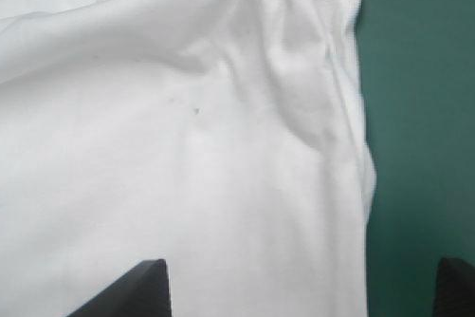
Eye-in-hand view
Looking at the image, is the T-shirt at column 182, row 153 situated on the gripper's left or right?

left

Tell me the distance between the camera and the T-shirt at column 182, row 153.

24.9 centimetres

